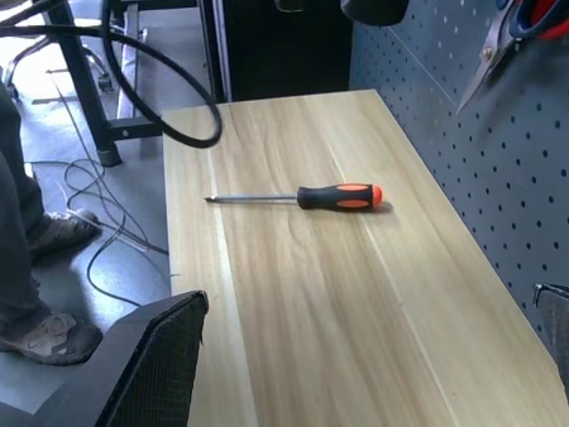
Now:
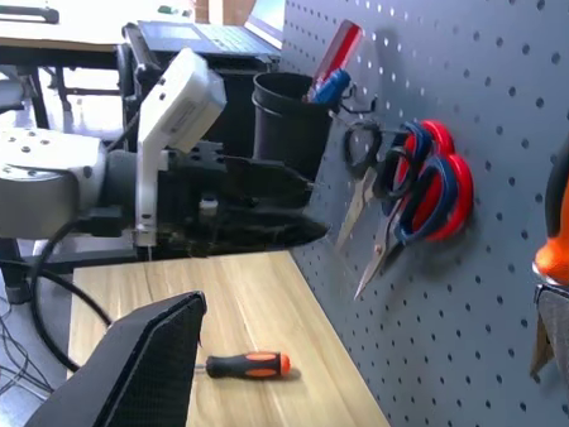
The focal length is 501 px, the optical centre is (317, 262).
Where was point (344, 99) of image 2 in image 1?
out of view
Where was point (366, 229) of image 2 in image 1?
[470, 41]
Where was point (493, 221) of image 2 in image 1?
out of view
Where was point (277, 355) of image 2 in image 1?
[369, 187]
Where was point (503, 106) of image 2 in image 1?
out of view
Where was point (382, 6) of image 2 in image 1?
out of view
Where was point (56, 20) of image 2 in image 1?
out of view
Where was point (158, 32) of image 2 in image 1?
out of view
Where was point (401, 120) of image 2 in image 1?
out of view
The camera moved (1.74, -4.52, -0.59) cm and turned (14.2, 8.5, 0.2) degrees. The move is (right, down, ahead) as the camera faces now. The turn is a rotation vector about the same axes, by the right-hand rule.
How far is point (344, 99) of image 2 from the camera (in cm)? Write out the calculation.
Match in image 1: out of view, so can't triangulate
Depth: about 48.9 cm
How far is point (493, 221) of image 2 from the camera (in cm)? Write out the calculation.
Match in image 1: out of view, so can't triangulate
Depth: about 31.3 cm
